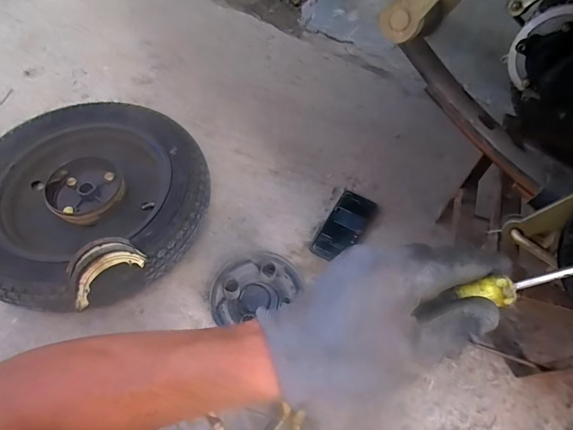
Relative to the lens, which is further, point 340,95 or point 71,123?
point 340,95

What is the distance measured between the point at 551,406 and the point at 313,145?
64.0 cm

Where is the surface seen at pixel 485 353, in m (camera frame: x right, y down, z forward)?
(0.336, 0.233, 0.622)

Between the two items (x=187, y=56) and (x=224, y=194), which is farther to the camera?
(x=187, y=56)

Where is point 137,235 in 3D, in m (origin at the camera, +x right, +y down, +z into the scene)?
(-0.253, 0.035, 0.626)

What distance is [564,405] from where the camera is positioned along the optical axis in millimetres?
585

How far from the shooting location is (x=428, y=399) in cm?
58.0

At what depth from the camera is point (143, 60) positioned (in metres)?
0.98

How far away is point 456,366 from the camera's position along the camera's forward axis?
1.992ft

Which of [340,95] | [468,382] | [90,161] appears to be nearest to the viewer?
[468,382]

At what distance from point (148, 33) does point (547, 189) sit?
1.08 meters

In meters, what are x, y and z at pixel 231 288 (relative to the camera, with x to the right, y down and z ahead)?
(-0.093, 0.126, 0.635)

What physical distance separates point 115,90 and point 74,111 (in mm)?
184

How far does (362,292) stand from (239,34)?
105.1 cm

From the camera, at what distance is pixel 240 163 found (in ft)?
2.69

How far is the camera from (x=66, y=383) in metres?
0.23

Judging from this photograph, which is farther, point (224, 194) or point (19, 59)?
point (19, 59)

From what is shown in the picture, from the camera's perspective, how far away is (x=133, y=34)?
1.03 m

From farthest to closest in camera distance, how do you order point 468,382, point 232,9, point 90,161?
point 232,9
point 90,161
point 468,382

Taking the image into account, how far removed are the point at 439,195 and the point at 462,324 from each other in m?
0.62

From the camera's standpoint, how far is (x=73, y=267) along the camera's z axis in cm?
55.1

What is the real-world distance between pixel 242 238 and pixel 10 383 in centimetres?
50.1

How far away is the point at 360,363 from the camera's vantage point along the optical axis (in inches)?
7.91
